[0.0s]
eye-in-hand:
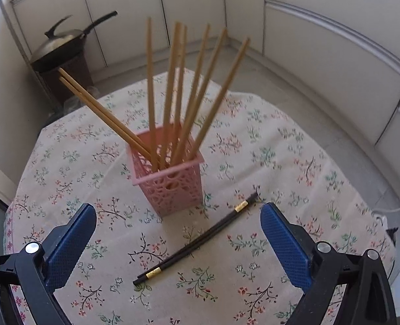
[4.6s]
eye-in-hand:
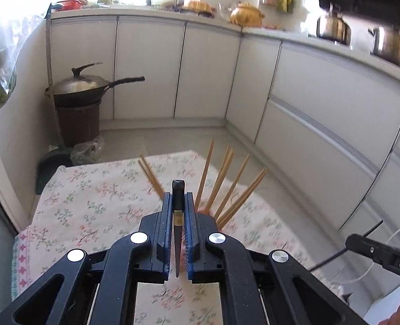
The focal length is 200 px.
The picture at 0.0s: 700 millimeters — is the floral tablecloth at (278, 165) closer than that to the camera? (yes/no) yes
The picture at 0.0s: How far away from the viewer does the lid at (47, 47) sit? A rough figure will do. 566 millimeters.
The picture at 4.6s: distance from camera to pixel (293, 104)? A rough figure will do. Depth: 904 millimeters.
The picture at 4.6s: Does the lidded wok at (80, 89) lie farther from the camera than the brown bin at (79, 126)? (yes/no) no
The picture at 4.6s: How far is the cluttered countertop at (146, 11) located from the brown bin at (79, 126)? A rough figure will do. The distance is about 731 millimeters.
